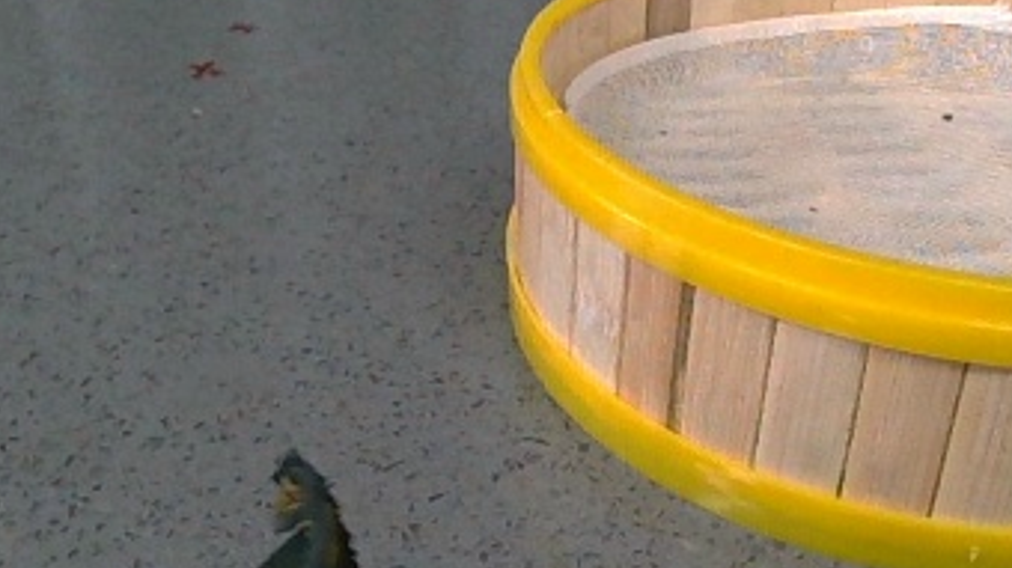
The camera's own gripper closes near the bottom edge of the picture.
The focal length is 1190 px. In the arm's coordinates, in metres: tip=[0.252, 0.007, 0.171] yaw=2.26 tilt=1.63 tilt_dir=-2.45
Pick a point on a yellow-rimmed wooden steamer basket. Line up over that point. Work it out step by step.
Yellow-rimmed wooden steamer basket: pixel (891, 408)
Going straight down, the gripper lands: below the picture
Gap right in the picture ≈ 0.049 m
Gap up in the picture ≈ 0.105 m
Picture right, in the arm's axes = (cos(yaw), sin(yaw)) = (cos(2.26), sin(2.26)) = (-0.636, 0.772)
Picture up, in the arm's axes = (-sin(yaw), cos(yaw)) = (-0.772, -0.636)
Move = gap right × picture right + gap up × picture up = 0.049 × (-0.636, 0.772) + 0.105 × (-0.772, -0.636) = (-0.112, -0.029) m
Target = tip + move = (0.252, 0.007) + (-0.112, -0.029) = (0.140, -0.022) m
Distance to move = √((-0.112)² + (-0.029)²) = 0.116 m
Lined up before moving (within 0.02 m)? 0.116 ≥ 0.02, so no
